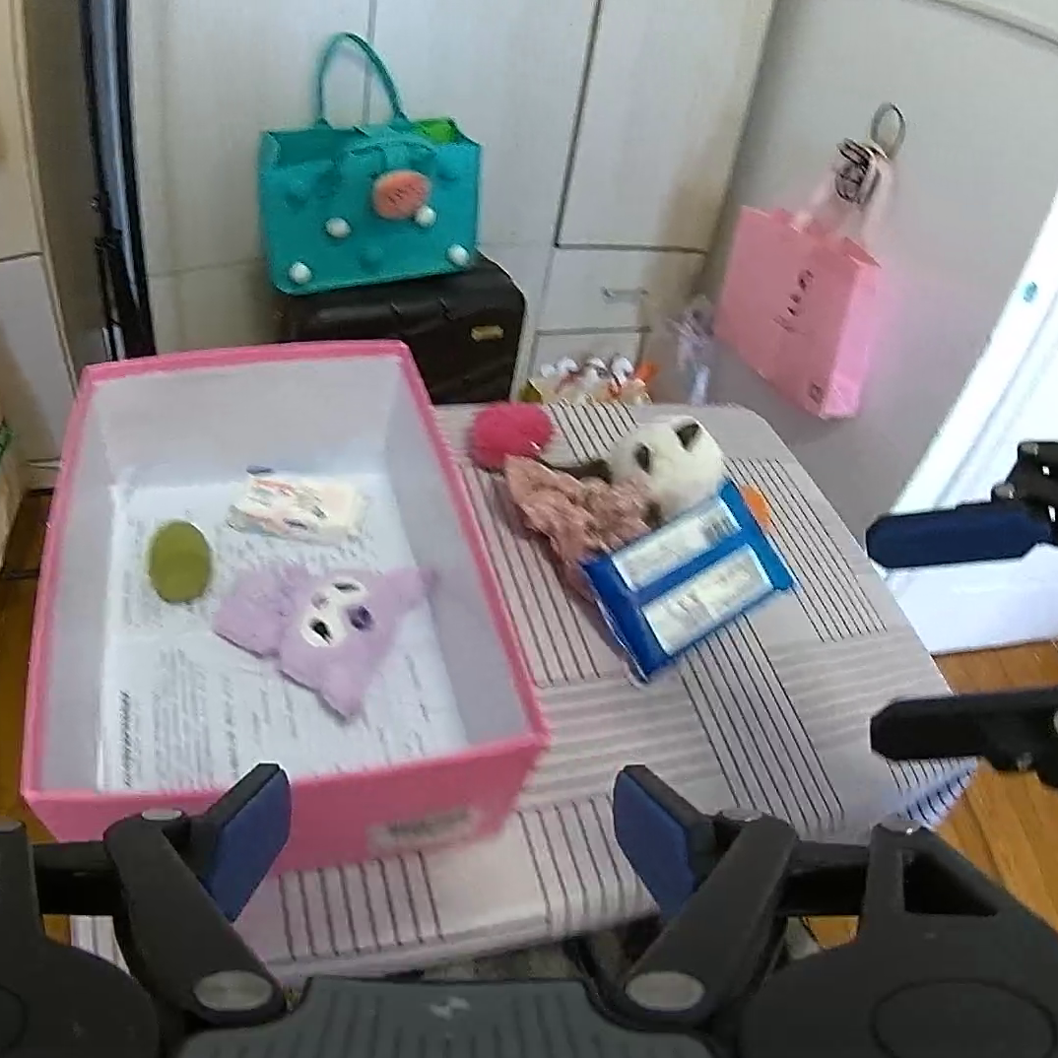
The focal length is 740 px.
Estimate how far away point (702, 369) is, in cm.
132.4
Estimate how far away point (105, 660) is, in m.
0.39
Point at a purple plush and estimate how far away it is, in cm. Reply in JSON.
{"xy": [323, 624], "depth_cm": 39.0}
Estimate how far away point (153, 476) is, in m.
0.47
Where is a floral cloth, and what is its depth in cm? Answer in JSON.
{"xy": [569, 503], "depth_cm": 48.5}
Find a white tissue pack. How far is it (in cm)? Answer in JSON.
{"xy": [298, 508], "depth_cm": 46.2}
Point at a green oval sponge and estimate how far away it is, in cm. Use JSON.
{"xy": [177, 560], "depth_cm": 41.4}
